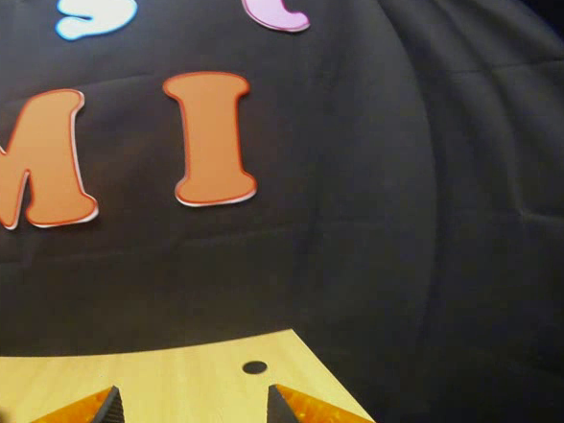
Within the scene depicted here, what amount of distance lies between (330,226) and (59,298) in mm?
632

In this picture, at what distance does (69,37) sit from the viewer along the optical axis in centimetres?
43.2

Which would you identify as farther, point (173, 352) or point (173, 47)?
point (173, 352)

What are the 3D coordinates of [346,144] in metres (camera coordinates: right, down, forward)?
(0.158, -0.177, 0.702)

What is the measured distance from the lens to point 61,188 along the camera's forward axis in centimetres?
47.3

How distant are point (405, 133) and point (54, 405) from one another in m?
0.98

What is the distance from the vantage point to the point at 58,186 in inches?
18.49

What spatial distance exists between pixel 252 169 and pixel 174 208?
18.2 cm

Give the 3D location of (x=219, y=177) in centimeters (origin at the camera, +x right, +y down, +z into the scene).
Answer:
(-12.0, -7.6, 59.9)

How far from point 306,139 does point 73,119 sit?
18.69 inches

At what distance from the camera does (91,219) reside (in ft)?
1.66

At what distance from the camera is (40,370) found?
44.8cm

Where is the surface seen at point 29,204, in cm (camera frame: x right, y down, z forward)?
(-47.1, -3.3, 44.8)

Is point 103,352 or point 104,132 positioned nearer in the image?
point 104,132

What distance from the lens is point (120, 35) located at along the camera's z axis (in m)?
0.48

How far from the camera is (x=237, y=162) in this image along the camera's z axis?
0.61 metres

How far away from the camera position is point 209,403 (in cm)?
43.2

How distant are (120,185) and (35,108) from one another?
0.26m

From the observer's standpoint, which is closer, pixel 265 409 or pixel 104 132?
pixel 265 409

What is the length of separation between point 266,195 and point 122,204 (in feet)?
0.95

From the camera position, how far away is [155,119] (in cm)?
53.2
